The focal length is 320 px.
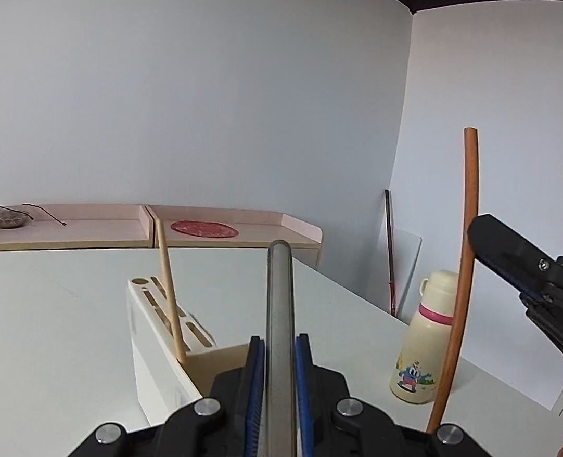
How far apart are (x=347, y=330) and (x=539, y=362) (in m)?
1.42

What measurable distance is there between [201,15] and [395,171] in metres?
1.62

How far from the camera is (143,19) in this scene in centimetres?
121.8

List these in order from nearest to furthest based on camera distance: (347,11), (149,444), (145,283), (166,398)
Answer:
(149,444) < (166,398) < (145,283) < (347,11)

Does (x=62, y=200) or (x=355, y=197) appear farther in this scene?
(x=355, y=197)

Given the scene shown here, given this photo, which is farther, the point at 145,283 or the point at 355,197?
the point at 355,197

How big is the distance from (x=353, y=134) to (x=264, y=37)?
82.5 cm

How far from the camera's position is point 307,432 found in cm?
6.8

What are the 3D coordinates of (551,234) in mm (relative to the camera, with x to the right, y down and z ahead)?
(1392, -27, 1224)

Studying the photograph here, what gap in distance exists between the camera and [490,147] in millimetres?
1546

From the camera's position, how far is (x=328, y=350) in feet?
1.77

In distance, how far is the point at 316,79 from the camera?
5.701ft

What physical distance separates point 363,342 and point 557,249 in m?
1.40

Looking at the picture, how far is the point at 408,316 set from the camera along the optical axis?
202.2cm

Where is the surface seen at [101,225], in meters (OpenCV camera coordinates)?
(-0.773, -0.034, 1.230)

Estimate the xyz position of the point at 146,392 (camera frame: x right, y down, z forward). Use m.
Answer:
(-0.137, 0.160, 0.270)

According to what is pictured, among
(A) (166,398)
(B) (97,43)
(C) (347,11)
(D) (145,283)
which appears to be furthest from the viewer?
(C) (347,11)

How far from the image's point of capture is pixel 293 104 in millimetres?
1715

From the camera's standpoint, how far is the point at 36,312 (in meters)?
0.46

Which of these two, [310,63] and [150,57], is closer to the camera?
[150,57]

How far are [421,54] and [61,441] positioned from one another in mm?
2589

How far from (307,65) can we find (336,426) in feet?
6.26

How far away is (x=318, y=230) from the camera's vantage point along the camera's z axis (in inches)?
61.71
